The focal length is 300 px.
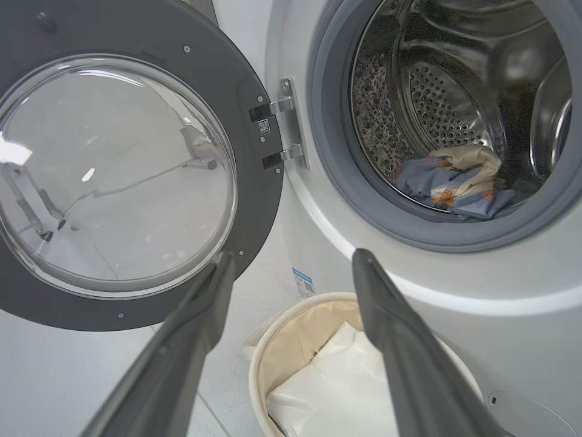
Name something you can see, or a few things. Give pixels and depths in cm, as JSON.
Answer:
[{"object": "washing machine", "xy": [513, 339], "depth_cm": 34.8}, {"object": "basket", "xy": [295, 336], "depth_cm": 51.2}]

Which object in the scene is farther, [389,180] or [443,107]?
[443,107]

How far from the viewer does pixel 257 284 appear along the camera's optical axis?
90.7 cm

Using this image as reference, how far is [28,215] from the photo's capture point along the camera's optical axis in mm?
355

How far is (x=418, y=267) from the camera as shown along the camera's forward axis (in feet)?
1.442

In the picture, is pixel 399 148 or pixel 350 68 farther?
pixel 399 148

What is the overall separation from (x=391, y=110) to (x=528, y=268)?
1.650ft

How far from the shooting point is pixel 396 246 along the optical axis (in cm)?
45.6

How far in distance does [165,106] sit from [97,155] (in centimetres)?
10.5

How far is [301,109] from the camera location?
0.469m

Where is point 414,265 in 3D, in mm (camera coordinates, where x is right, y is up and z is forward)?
(183, -70, 443)

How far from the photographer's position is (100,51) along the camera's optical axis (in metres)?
0.337

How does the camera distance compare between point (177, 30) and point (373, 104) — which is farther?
point (373, 104)

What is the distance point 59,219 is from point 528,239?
553mm

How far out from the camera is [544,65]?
0.497 metres

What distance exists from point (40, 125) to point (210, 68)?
212mm

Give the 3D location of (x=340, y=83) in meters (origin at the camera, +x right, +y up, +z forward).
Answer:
(0.074, 0.205, 0.450)

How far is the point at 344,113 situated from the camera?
1.571ft
